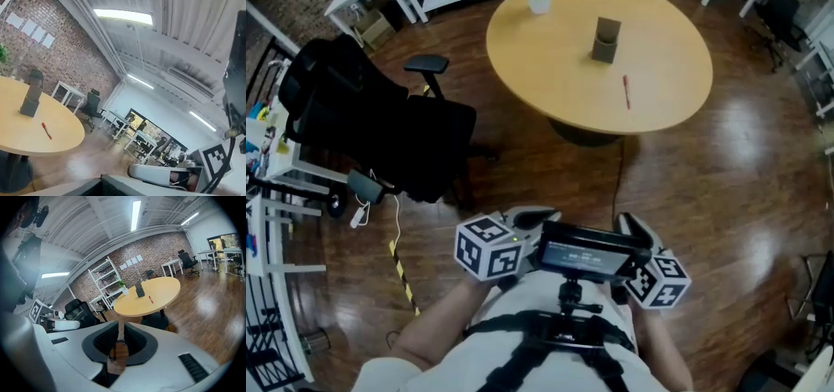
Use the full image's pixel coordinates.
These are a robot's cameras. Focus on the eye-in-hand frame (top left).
Along the viewing direction, how far away is the marker near <45, 129> (feet)? Number only.

1.6

Please report the distance between the lens and pixel <133, 114>. Give it in feet. Number only.

16.0

How far does pixel <75, 41> sit from the marker near <45, 129> (feet)? Number only.

10.0

How big is the depth gap between pixel <135, 81> and pixel <112, 191> (feet)? Number only.

16.7

What distance separates pixel <81, 73> from pixel <90, 166> (feet)? Number only.

10.0

Depth estimate for pixel <75, 41>, please. Give it in feet. Number only.

9.3

i need the depth for pixel <81, 73>
Give it in feet. Number only.

12.0

